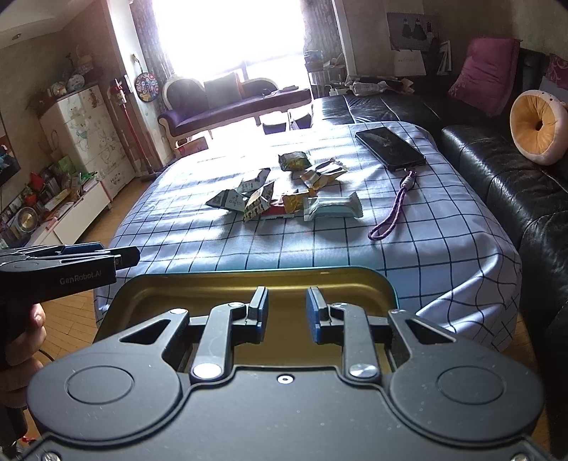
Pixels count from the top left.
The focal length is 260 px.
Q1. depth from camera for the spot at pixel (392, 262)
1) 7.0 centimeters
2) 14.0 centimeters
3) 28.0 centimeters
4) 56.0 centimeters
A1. 3)

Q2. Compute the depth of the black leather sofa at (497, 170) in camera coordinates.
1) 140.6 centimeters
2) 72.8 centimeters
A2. 2)

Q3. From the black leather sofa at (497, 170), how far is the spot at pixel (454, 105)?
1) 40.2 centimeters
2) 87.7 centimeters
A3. 2)

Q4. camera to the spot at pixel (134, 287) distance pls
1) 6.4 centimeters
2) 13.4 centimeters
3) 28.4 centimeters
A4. 3)

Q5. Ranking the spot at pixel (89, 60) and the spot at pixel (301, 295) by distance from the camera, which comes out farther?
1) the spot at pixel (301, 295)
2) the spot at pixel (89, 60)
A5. 2)

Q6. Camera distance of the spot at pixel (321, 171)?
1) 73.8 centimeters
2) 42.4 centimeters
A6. 2)

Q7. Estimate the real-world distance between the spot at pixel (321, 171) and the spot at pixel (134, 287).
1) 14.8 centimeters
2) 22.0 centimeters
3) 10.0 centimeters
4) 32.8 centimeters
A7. 4)

